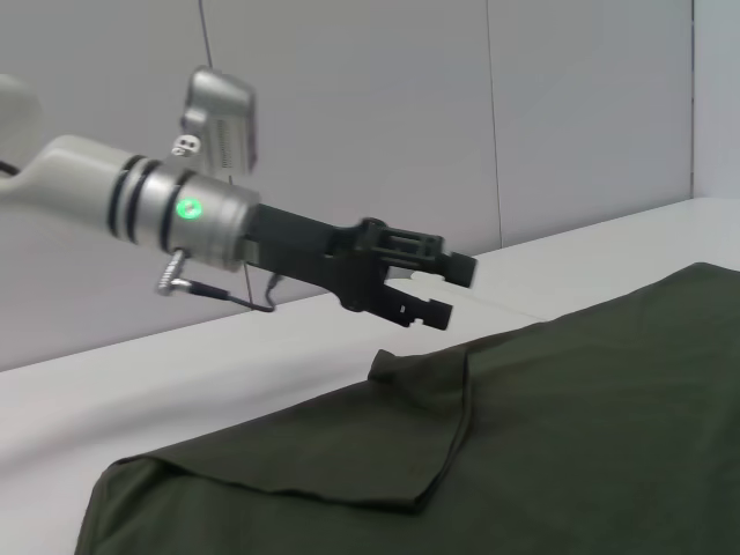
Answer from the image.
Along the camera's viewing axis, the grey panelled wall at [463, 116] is 37in out.
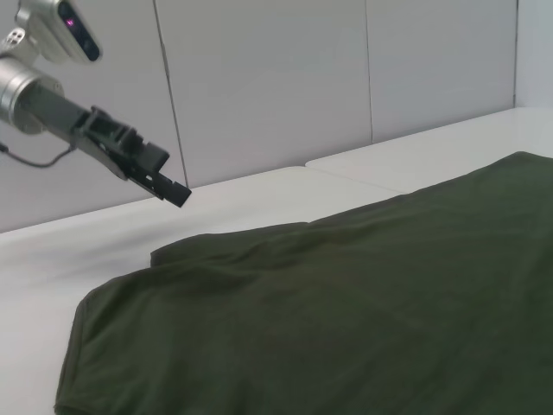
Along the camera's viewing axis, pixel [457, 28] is 41in out.
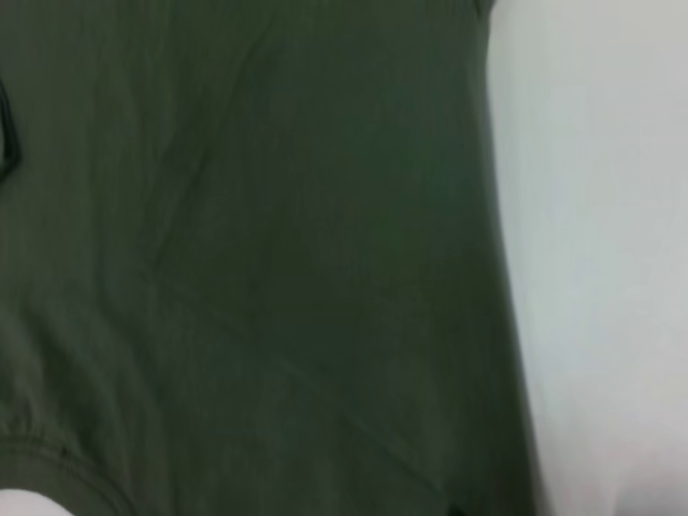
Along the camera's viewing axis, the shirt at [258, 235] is 11in out.
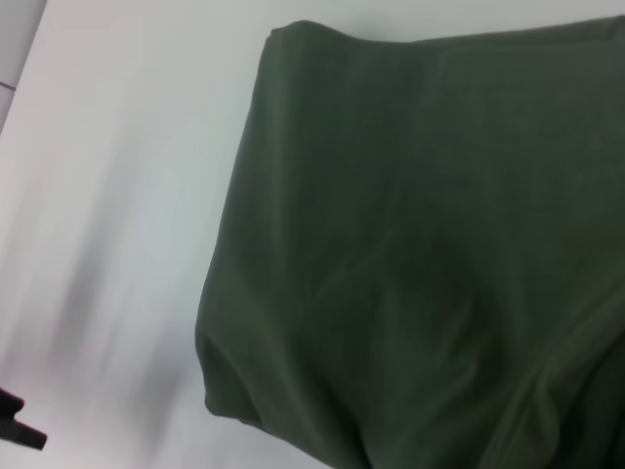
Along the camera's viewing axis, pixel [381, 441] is 11in out.
